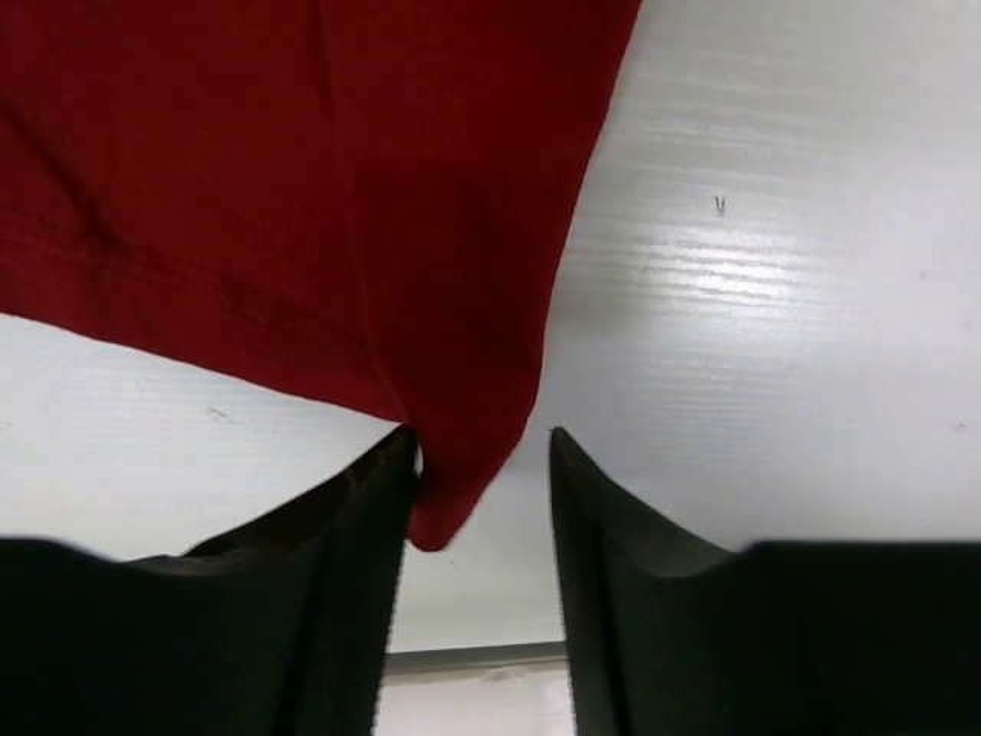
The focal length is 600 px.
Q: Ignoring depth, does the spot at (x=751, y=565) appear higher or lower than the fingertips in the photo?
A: Lower.
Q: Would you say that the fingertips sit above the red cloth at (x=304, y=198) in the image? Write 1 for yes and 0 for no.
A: 0.
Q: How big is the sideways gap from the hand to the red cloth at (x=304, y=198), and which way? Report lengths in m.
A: Left 0.040 m.
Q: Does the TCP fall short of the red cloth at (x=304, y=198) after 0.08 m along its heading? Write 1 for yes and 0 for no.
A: 0
